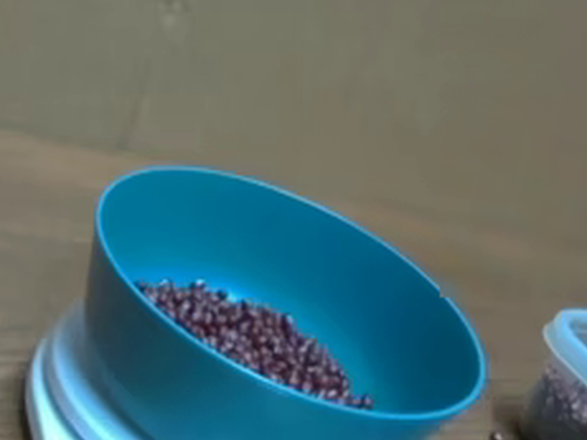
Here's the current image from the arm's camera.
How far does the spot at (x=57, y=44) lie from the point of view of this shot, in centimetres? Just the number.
60.5
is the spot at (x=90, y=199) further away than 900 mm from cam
No.
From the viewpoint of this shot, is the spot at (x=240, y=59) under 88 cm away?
Yes.
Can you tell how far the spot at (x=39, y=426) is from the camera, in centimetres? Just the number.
31.8
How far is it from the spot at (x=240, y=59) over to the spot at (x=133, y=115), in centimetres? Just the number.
9.8
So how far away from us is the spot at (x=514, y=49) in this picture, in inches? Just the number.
31.7
